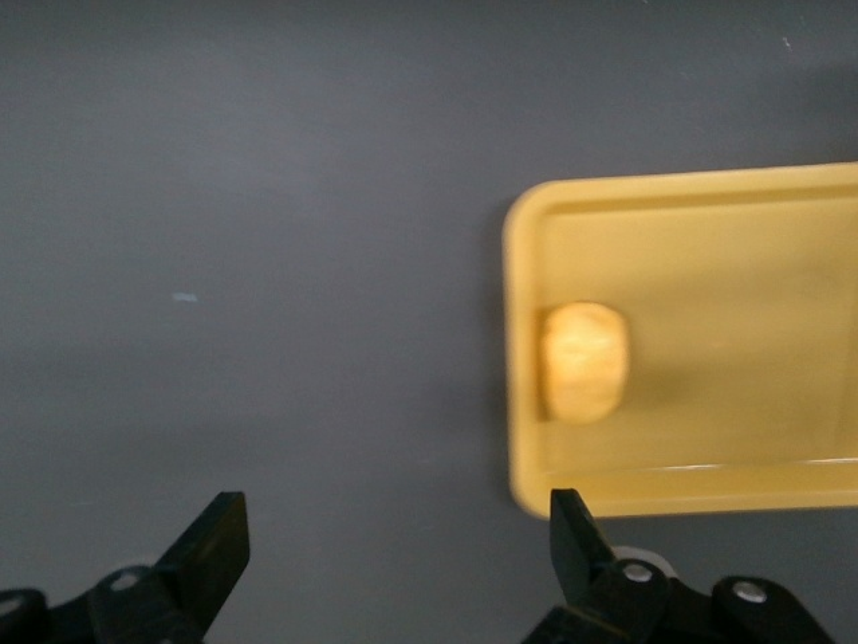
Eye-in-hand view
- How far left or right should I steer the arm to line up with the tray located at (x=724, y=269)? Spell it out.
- right: twenty-three centimetres
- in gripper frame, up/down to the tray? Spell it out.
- up: nine centimetres
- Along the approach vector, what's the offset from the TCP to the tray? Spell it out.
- twenty-four centimetres
